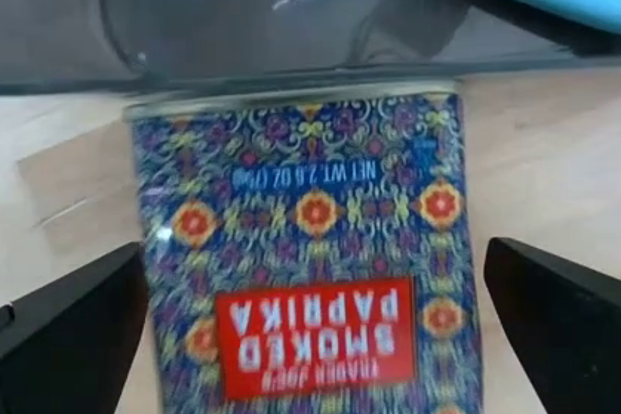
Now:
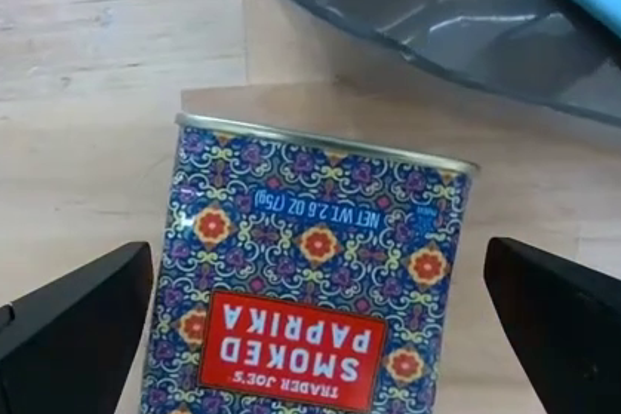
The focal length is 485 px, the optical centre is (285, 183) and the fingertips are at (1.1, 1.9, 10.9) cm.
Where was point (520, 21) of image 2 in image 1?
out of view
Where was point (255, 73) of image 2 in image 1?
[80, 121]
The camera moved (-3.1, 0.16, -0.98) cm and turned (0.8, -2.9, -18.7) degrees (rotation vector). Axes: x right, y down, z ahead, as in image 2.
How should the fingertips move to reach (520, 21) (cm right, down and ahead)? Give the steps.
In image 1: out of view, so can't triangulate
Depth ≈ 13.2 cm
Right of the camera = (x - centre x) × depth / focal length = (520 - 285) × 13.2 / 485 = 6.4 cm
Down from the camera = (y - centre y) × depth / focal length = (21 - 183) × 13.2 / 485 = -4.4 cm
From the fingertips = (right, down, depth) - fingertips = (6.4, -4.4, 13.2) - (1.1, 1.9, 10.9) = (5.3, -6.3, 2.3) cm
Between the fingers? no
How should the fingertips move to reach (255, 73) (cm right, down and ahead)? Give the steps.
In image 1: (80, 121)
Lens distortion: small
Without the rotation = (80, 121) rotated by (-0.8, 2.9, 18.7) degrees = (137, 72)
Shift in x = 137 - 255 = -118 px
Pixels from centre = 137 - 285 = -148 px
Depth = (focal length × move right - pixels from centre × move ahead) / shift = (485 × (-3.1) - (-148) × (-0.98)) / (-118) = (-1503.5 - 145.04) / (-118) = -1648.54 / (-118) = 14.0 cm
Right of the camera = (x - centre x) × depth / focal length = (255 - 285) × 14.0 / 485 = -0.9 cm
Down from the camera = (y - centre y) × depth / focal length = (73 - 183) × 14.0 / 485 = -3.2 cm
From the fingertips = (right, down, depth) - fingertips = (-0.9, -3.2, 14.0) - (1.1, 1.9, 10.9) = (-2.0, -5.1, 3.1) cm
Between the fingers? no
